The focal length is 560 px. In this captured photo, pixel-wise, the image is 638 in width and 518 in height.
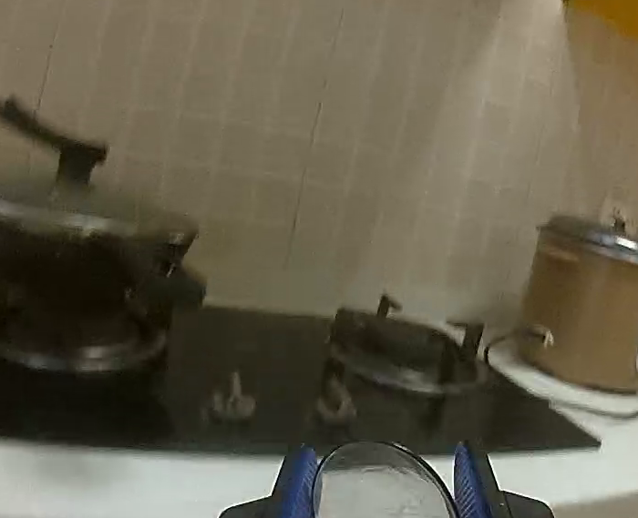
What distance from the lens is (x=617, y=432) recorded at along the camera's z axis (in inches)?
24.72

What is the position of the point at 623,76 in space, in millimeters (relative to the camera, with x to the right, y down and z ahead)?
(669, -432, 1086)

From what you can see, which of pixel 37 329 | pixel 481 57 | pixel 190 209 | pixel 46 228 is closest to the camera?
pixel 46 228

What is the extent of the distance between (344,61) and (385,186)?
0.771 feet

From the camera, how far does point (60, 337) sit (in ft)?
1.807

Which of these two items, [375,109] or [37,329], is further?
[375,109]

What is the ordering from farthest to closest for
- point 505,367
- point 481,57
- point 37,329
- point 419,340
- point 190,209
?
1. point 481,57
2. point 190,209
3. point 505,367
4. point 419,340
5. point 37,329

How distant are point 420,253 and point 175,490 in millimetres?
749

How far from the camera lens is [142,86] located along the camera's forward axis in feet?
2.753

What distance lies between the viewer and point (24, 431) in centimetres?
39.9

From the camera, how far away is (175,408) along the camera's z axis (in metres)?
0.498

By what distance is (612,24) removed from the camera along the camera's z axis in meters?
1.028

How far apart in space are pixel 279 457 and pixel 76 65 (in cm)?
68.8

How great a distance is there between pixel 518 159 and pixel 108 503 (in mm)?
968

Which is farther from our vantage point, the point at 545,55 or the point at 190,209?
the point at 545,55

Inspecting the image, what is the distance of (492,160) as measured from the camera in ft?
3.419

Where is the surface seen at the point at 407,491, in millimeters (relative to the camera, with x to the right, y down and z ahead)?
(20, 54, 123)

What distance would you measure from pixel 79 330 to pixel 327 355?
0.311 meters

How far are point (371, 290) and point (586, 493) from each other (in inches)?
24.10

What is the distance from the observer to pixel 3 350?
0.521 metres

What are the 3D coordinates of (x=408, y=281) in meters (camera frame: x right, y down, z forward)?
(0.169, 0.042, 1.048)

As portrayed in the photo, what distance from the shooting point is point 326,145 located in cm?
94.7
